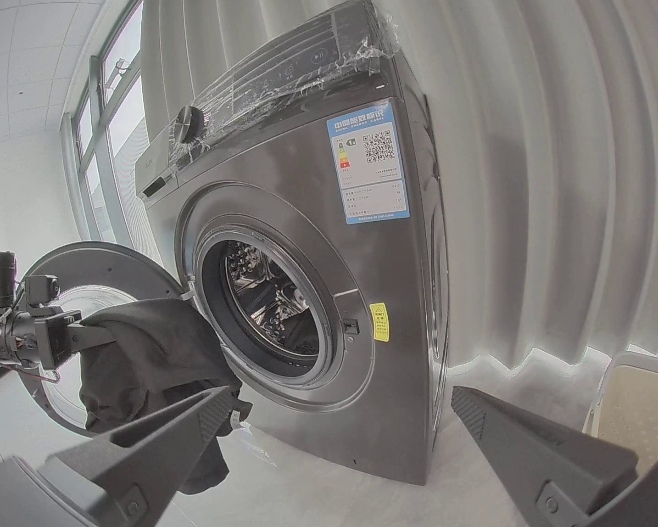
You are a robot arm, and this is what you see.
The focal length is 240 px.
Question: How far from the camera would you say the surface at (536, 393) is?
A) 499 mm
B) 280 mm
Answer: A)

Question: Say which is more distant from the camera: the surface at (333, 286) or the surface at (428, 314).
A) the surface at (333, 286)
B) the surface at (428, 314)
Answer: A)

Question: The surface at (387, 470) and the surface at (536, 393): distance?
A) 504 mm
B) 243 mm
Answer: A)

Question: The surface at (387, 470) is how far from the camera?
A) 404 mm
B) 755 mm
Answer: A)

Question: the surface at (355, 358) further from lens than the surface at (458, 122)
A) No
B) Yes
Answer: A)

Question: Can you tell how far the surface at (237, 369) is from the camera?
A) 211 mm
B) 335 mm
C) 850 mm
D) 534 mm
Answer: D)

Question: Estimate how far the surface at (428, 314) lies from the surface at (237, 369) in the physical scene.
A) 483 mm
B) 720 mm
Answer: A)

